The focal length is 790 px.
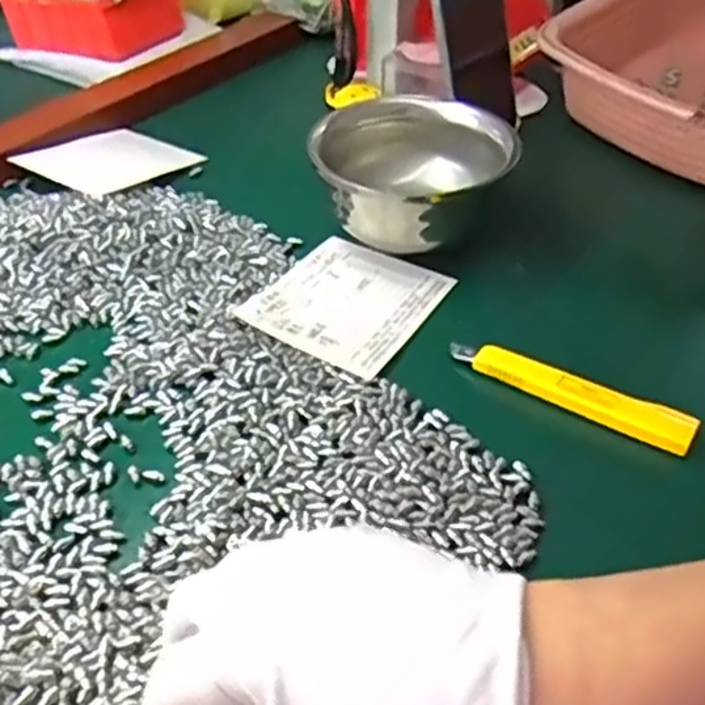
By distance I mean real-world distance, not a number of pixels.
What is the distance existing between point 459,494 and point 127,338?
20.6 centimetres

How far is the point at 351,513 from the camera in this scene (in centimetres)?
35.4

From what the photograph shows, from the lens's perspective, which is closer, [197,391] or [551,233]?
[197,391]

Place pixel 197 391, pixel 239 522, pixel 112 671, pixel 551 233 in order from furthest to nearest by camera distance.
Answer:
pixel 551 233 > pixel 197 391 > pixel 239 522 > pixel 112 671

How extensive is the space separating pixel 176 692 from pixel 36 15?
0.648 meters

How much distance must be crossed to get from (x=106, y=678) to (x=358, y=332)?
0.731 ft

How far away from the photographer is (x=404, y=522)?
34.5cm

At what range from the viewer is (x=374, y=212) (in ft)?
1.522

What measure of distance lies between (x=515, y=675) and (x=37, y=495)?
0.239m

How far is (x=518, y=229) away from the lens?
1.710ft

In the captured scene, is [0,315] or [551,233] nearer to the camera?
[0,315]

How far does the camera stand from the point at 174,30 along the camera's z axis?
2.385ft

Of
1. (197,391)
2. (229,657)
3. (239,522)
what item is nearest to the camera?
(229,657)

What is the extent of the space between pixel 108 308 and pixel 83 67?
1.058 feet

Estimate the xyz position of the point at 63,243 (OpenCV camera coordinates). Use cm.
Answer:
(-17.5, -6.6, 48.3)

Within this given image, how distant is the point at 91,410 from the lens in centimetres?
40.2

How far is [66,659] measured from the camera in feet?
0.974

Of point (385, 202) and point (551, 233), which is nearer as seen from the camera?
point (385, 202)

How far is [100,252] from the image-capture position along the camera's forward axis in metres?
0.482

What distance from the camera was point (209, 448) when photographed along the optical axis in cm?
38.1

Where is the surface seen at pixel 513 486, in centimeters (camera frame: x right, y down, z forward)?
(7.4, 6.2, 36.2)

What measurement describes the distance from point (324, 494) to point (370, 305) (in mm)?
139

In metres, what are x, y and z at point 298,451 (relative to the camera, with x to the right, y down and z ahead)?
(-0.026, 0.047, 0.380)
